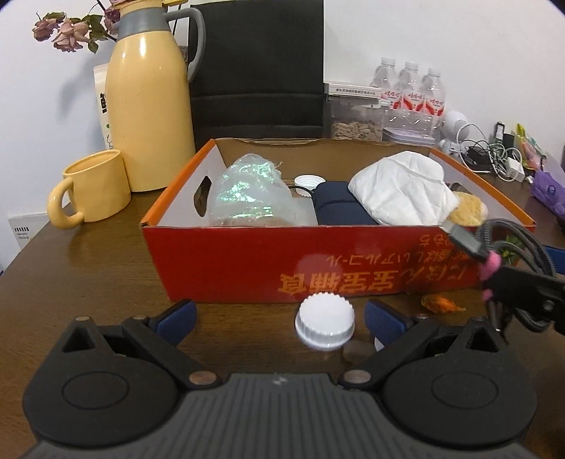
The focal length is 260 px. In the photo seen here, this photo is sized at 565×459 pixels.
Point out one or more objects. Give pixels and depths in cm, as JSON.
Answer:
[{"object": "table", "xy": [106, 275], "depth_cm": 21.5}]

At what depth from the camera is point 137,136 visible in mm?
320

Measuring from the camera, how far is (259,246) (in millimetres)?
156

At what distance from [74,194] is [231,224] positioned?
278 millimetres

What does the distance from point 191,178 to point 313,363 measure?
0.192 meters

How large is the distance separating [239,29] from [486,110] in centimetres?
68.7

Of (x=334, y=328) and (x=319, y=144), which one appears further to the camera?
(x=319, y=144)

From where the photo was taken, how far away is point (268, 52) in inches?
15.48

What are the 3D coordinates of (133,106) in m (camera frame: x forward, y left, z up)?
(0.298, 0.209, 0.182)

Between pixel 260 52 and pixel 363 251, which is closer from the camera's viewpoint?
pixel 363 251

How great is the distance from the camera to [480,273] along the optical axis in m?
0.113

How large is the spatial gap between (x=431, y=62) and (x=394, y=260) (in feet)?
2.024

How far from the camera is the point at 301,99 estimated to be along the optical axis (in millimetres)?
436

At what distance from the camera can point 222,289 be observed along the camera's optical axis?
0.180 m

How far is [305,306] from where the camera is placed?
171 mm

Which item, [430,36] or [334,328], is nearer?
[334,328]

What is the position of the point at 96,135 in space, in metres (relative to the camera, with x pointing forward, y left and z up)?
(0.545, 0.498, 0.271)

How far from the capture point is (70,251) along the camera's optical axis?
244mm
